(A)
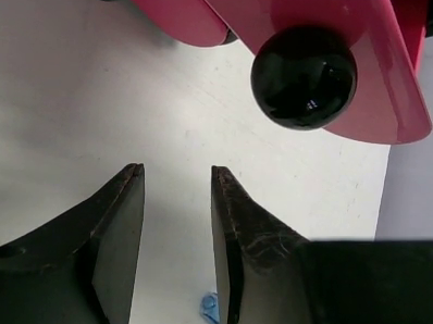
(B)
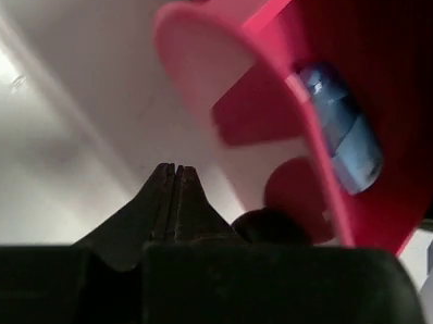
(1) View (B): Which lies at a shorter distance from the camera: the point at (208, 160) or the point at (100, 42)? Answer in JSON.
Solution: {"value": "point at (100, 42)"}
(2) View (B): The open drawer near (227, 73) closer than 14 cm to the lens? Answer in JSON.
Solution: {"value": true}
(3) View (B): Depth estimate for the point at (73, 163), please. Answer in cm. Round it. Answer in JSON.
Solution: {"value_cm": 19}
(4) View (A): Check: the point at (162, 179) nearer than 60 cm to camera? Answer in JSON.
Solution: {"value": true}
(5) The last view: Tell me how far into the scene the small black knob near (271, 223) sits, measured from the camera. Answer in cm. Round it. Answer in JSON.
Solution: {"value_cm": 15}
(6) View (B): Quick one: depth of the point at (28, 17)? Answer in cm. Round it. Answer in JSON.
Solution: {"value_cm": 15}
